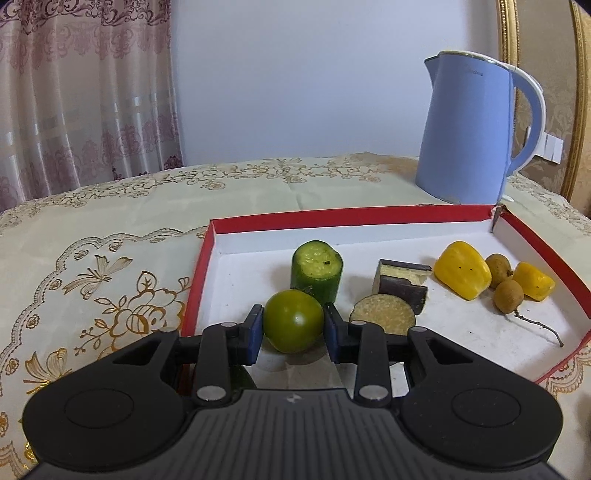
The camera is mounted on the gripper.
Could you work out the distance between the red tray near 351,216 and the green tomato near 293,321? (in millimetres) Estimated: 140 millimetres.
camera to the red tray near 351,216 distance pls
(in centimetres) Estimated at 24.5 centimetres.
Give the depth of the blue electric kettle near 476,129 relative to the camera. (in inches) The blue electric kettle near 476,129 sits about 11.8 inches away.
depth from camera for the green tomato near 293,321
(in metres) About 0.132 metres from the camera.
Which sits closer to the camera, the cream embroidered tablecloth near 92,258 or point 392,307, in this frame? Point 392,307 is nearer.
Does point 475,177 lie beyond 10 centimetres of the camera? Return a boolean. true
